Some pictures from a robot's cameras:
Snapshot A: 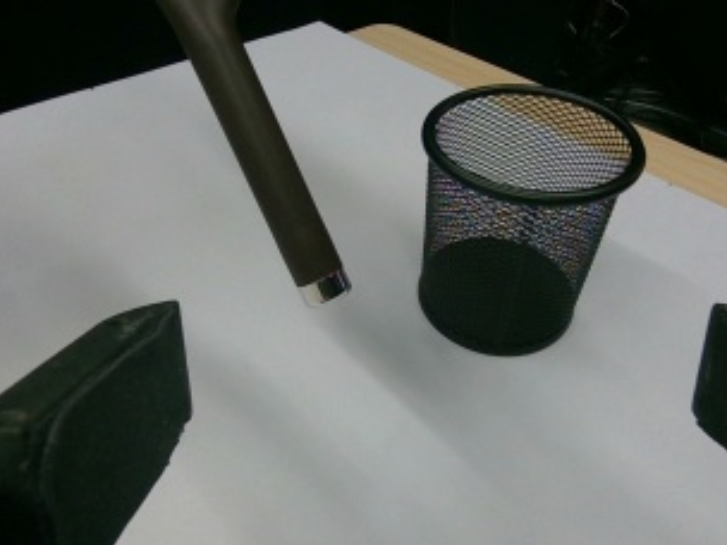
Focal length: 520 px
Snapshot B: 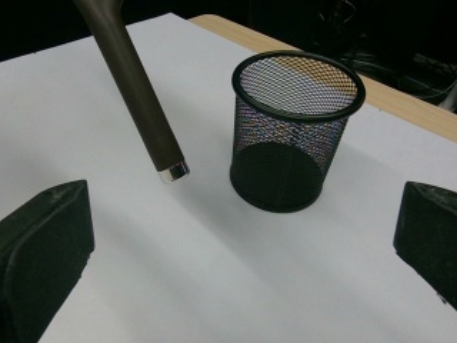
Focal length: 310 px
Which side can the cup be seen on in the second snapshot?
right

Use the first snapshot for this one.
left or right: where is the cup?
right

